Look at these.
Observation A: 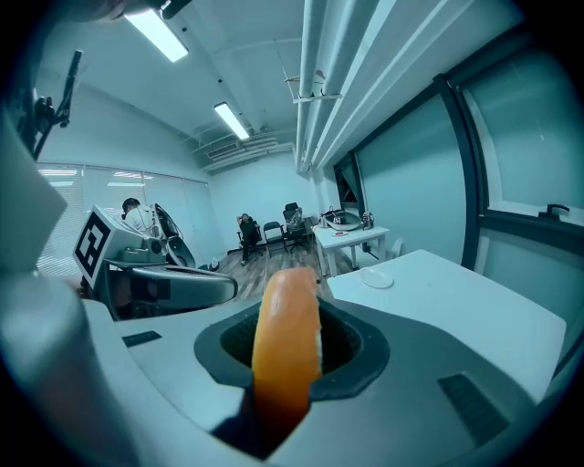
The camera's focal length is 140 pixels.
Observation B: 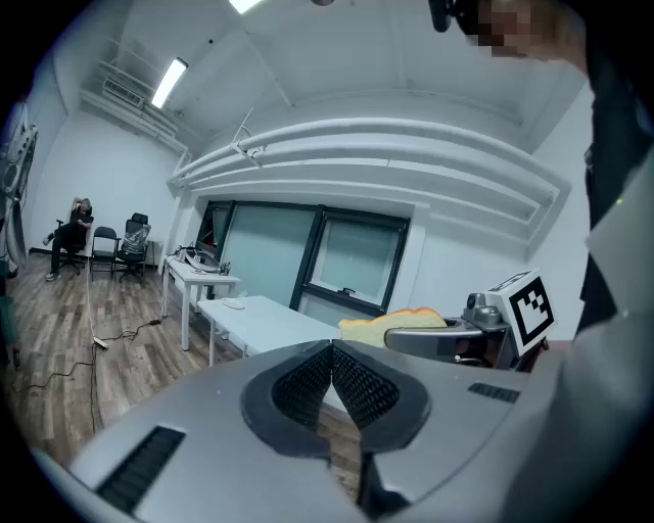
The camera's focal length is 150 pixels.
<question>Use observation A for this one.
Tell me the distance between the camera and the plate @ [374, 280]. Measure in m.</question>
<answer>0.52 m</answer>
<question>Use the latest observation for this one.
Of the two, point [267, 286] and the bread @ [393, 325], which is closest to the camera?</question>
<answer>the bread @ [393, 325]</answer>
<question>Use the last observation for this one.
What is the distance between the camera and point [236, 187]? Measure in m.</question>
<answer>1.82 m</answer>
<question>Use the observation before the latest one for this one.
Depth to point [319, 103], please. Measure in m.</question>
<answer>0.99 m</answer>
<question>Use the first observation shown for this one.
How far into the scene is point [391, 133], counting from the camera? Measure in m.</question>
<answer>1.02 m</answer>
